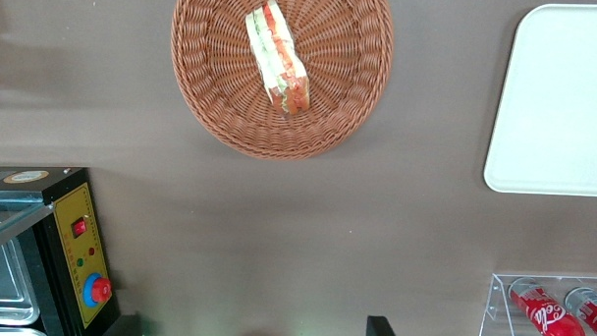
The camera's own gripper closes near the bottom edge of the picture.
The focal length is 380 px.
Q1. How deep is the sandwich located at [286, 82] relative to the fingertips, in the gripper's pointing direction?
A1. About 30.9 centimeters.

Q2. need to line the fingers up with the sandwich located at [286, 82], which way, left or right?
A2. Right.

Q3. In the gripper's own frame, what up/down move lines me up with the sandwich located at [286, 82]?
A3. 14.1 centimeters up.

